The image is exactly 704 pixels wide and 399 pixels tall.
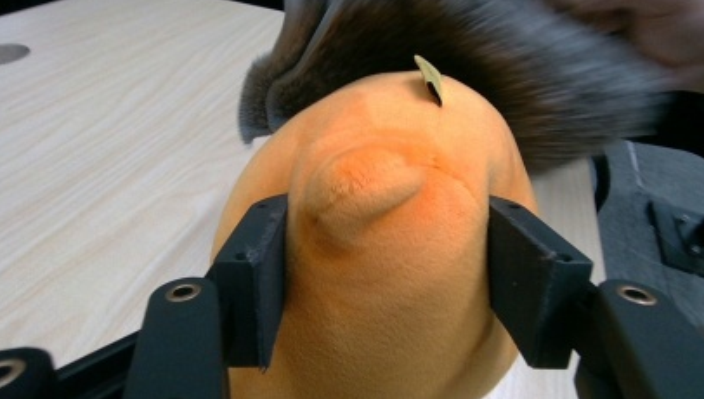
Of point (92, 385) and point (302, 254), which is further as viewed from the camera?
point (302, 254)

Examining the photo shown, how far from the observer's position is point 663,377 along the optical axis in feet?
0.161

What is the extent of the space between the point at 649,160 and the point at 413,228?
1814 mm

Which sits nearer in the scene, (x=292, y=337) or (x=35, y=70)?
(x=292, y=337)

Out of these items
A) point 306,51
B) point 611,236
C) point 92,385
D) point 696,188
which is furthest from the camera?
point 696,188

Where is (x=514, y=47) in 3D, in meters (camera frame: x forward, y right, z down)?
(0.131, 0.057, -0.053)

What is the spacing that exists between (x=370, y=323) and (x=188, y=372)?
0.129 ft

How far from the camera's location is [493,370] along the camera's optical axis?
94 millimetres

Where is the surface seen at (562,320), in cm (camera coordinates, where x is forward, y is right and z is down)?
(7.3, 4.1, 2.3)

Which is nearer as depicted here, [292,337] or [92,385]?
[92,385]

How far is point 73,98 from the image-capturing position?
0.297 meters

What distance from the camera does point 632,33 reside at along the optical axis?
0.187 m

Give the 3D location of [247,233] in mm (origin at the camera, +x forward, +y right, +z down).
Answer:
(77, -22, 7)

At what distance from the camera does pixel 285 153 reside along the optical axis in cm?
10.3

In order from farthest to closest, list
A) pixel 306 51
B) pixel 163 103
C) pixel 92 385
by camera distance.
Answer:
pixel 163 103 → pixel 306 51 → pixel 92 385

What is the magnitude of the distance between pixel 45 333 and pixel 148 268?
0.047m

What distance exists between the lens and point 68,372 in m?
0.057

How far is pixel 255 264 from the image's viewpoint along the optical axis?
0.067m

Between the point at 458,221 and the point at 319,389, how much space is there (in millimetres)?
48

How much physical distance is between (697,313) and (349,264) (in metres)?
1.297

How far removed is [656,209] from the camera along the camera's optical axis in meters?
1.241

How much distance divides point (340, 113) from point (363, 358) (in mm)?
58

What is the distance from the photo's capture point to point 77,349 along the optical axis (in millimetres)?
159
